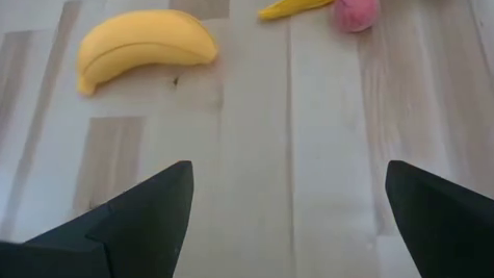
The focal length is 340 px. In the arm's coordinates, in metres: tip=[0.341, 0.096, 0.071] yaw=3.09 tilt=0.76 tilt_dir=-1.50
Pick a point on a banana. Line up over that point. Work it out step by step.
Banana: pixel (144, 36)
Going straight down, the gripper lands at: (295, 208)
Error right in the picture ~ -0.088 m
Error up in the picture ~ 0.099 m
Picture right, in the arm's axes = (cos(yaw), sin(yaw)) = (cos(3.09), sin(3.09)) = (-0.999, 0.052)
Picture up, in the arm's axes = (-sin(yaw), cos(yaw)) = (-0.052, -0.999)
Move = error right * picture right + error up * picture up = -0.088 * (-0.999, 0.052) + 0.099 * (-0.052, -0.999) = (0.083, -0.103) m
Target = tip + move = (0.341, 0.096) + (0.083, -0.103) = (0.424, -0.007) m
Length of the move = sqrt(0.083**2 + (-0.103)**2) = 0.132 m
Lined up before the move (within 0.02 m)? 0.132 >= 0.02, so no
